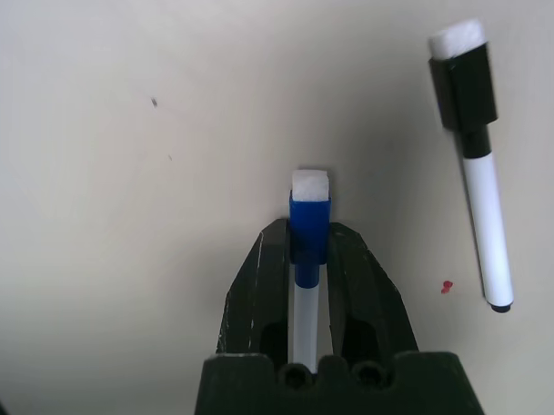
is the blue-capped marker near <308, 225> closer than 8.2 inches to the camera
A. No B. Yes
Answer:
B
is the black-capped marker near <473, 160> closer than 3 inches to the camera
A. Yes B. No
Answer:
B
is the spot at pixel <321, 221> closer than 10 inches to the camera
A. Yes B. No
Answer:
A
